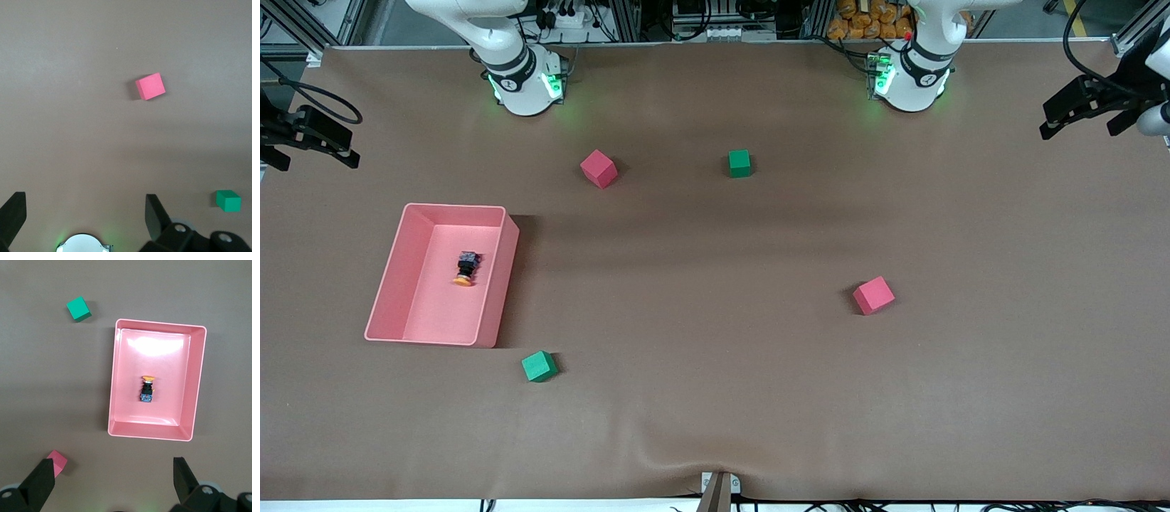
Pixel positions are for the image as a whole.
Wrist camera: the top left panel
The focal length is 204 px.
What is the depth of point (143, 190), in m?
0.689
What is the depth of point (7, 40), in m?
0.601
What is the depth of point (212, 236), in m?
0.099
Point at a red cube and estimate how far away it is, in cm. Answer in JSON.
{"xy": [150, 86], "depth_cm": 56.9}
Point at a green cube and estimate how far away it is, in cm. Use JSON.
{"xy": [228, 200], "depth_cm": 64.5}
